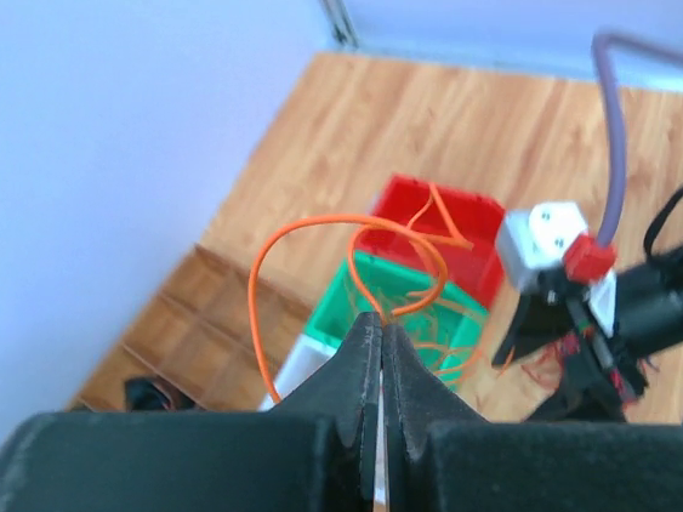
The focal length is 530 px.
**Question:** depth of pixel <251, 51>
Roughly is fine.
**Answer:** 849 mm

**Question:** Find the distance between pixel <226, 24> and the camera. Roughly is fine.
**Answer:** 791 mm

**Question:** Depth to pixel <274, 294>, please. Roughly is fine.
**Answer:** 722 mm

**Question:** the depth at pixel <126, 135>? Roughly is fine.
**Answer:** 701 mm

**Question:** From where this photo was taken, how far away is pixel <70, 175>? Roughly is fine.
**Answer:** 652 mm

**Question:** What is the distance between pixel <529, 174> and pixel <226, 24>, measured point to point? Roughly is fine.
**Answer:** 494 mm

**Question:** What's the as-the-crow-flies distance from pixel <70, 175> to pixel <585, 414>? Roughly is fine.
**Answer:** 615 mm

